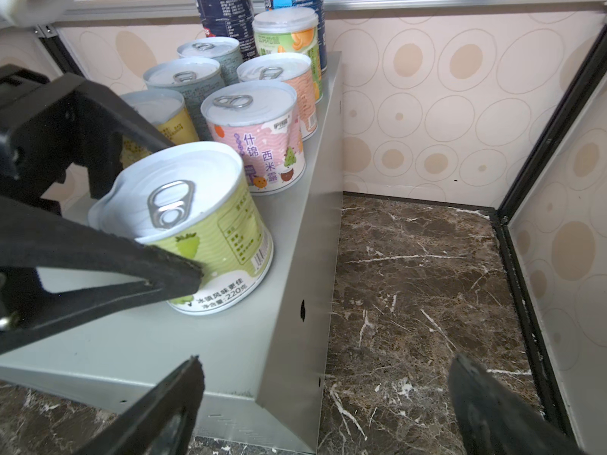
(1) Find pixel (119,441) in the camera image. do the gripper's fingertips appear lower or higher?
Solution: Higher
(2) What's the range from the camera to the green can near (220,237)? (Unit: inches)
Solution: Approx. 4.9 inches
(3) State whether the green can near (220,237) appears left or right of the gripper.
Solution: Left
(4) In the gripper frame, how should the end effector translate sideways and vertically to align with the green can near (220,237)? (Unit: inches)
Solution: 2.0 inches to the left and 1.1 inches up
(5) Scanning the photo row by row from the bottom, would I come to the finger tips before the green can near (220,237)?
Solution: Yes
